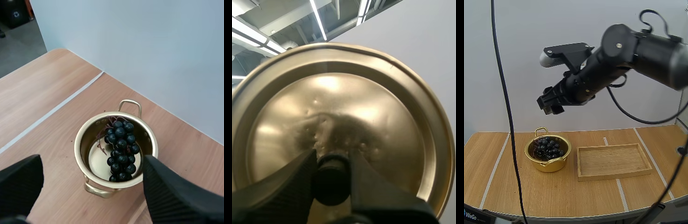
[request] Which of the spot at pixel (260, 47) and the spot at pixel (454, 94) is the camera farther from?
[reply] The spot at pixel (260, 47) is more distant.
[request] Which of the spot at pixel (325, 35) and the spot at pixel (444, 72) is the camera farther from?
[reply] The spot at pixel (325, 35) is more distant.
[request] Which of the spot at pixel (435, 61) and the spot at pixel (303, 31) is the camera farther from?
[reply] The spot at pixel (303, 31) is more distant.
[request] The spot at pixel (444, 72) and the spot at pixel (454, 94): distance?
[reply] My estimate is 5.2 cm.
